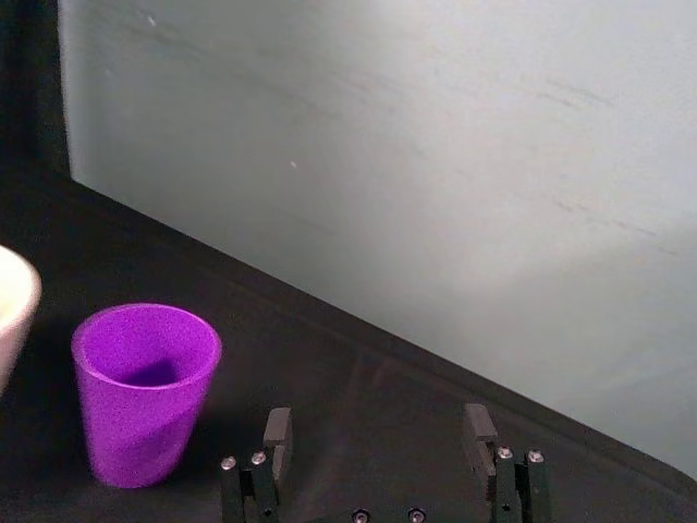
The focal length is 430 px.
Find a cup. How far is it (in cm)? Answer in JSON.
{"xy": [146, 356], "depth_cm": 24.0}
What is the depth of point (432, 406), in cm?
35.8
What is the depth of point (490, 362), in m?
0.743
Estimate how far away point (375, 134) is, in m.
0.676
